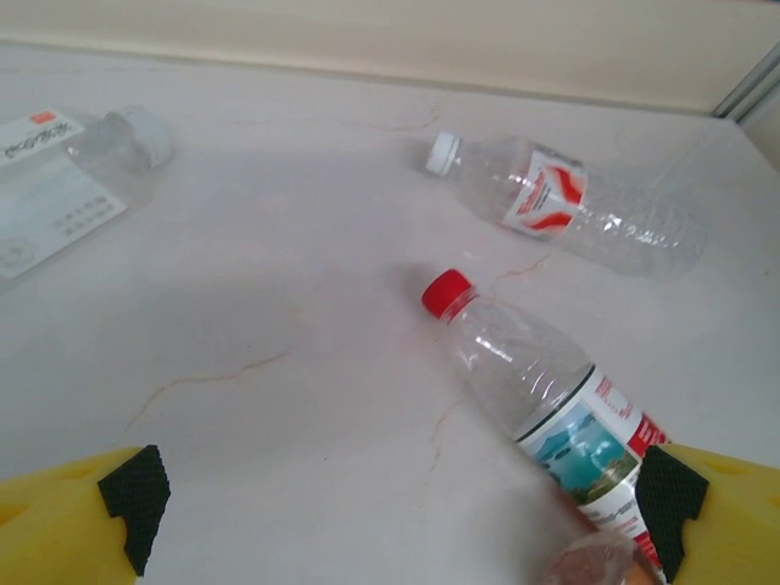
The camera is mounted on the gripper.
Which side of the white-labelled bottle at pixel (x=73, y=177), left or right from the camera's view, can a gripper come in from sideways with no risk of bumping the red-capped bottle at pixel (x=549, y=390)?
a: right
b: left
b
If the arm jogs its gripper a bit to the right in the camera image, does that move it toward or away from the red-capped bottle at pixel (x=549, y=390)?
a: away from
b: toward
b
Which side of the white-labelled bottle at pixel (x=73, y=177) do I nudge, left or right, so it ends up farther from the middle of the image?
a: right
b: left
a
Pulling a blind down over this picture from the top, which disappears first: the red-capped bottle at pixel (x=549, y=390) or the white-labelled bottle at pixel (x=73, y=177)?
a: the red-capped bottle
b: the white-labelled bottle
b
